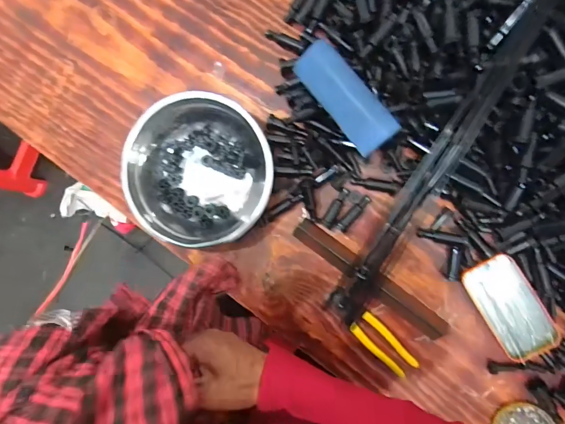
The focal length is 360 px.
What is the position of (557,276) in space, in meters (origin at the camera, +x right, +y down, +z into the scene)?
(0.384, 0.090, 0.502)

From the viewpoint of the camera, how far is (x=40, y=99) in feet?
2.054

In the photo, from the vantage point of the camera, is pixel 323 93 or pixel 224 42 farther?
pixel 224 42

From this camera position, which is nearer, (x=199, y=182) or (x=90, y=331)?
(x=90, y=331)

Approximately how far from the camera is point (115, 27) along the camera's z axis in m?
0.601

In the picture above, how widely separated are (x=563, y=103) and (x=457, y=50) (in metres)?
0.146

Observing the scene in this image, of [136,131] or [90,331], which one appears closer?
[90,331]

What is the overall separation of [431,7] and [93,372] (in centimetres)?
56.1

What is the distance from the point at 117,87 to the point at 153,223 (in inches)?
9.45

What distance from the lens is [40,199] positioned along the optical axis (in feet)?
4.776

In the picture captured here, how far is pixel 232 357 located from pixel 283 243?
0.240m

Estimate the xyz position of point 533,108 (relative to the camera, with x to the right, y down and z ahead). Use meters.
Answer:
(0.320, -0.131, 0.457)

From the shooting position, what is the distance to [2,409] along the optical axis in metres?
0.236

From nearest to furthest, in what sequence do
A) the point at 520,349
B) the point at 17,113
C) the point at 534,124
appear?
the point at 534,124 < the point at 520,349 < the point at 17,113

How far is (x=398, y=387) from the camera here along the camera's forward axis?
0.556 metres

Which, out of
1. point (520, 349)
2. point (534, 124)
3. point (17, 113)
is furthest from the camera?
point (17, 113)

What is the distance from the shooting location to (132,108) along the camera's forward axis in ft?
1.977

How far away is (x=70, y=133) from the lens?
0.617m

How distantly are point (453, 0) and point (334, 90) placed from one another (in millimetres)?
192

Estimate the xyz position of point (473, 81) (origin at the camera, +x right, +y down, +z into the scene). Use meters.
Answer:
(0.243, -0.165, 0.457)

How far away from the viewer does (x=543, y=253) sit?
496mm

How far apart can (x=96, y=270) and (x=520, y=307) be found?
1395mm

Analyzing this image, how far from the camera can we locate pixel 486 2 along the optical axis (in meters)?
0.469
